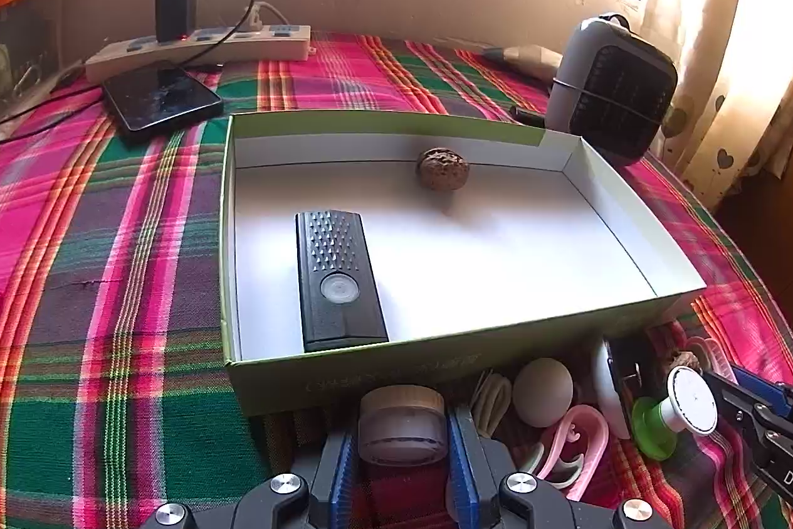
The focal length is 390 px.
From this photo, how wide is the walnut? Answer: 2.9 cm
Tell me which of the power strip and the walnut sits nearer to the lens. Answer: the walnut
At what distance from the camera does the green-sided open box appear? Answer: 18.8 cm
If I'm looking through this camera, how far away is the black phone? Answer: 22.1 cm
